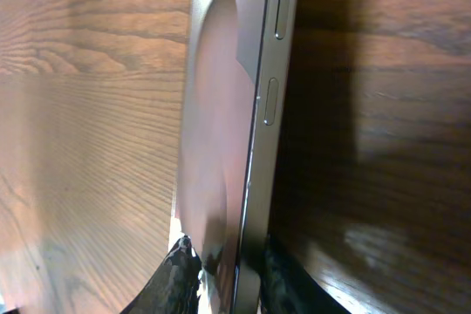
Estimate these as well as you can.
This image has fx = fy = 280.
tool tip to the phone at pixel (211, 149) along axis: 1.1 centimeters
